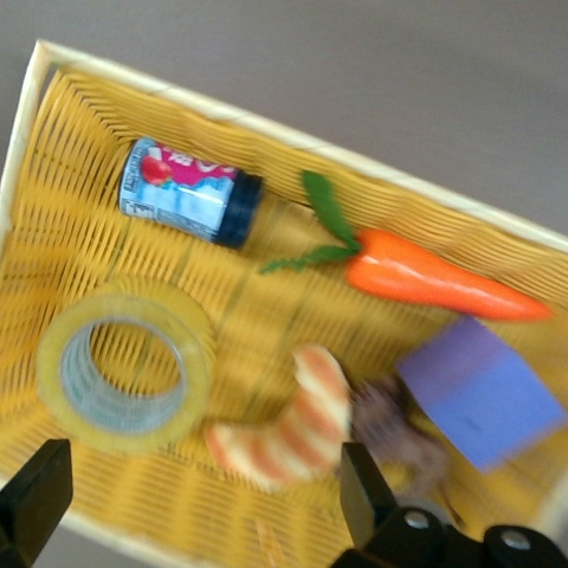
If a push sent the tape sliding toward the toy carrot, which direction would it head from the camera's viewpoint, right or left? Return JSON. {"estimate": "right"}
Suppose someone rolled the tape directly at the toy carrot. Would it head toward the left or right of the photo? Return JSON. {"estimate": "right"}
Would swinging the camera right bring the yellow basket at (162, 505) closer to the middle of the image? Return JSON. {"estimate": "no"}
If the image is read out row by row starting from the top, is the toy carrot reached before the tape? Return JSON. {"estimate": "yes"}
In a 1x2 grid whose cells are indexed by increasing x, which cell contains the yellow basket at (162, 505), column 0 or column 1? Return JSON. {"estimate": "column 0"}
